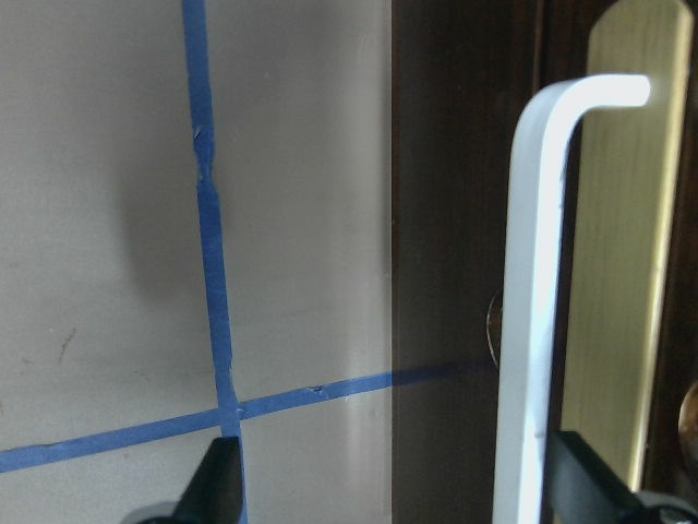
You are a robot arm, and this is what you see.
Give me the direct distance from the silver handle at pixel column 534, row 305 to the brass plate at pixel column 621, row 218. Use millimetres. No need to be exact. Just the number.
33
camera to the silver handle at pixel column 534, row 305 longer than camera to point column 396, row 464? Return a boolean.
false
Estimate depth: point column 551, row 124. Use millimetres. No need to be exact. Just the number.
133
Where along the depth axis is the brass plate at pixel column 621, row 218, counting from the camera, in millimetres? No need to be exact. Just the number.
136
